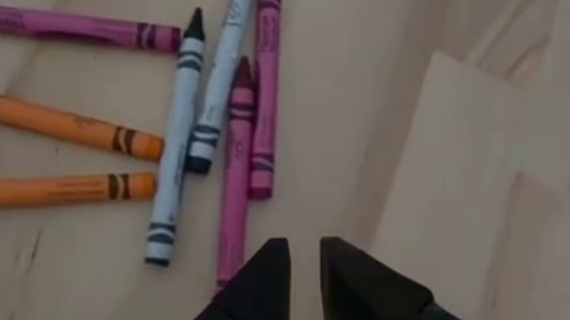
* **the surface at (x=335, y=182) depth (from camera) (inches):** 7.2
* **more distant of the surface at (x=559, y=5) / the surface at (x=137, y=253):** surface at (x=559, y=5)
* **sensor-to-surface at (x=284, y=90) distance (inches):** 7.3
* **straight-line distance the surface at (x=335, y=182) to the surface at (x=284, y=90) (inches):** 1.5
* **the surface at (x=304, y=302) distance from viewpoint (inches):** 6.8
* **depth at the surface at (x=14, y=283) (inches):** 6.1
